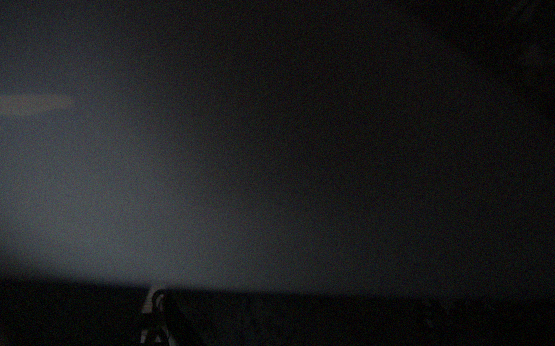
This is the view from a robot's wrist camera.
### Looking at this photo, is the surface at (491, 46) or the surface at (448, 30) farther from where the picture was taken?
surface at (448, 30)

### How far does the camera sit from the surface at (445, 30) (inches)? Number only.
6.3

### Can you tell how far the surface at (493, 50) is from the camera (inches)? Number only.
5.3

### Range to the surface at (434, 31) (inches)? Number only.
6.5

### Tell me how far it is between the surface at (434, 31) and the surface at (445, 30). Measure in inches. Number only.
0.3

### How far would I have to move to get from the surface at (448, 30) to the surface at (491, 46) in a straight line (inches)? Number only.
1.4

